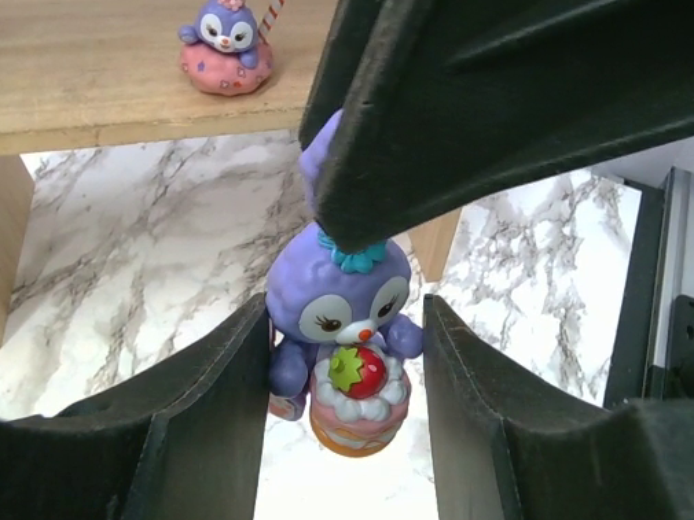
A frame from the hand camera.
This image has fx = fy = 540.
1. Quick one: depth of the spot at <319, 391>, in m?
0.131
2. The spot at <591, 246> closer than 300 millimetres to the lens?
No.
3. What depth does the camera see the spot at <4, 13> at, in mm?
384
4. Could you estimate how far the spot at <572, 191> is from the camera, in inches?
24.1
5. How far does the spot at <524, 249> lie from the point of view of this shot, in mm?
554
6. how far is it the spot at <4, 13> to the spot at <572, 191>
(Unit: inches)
22.1
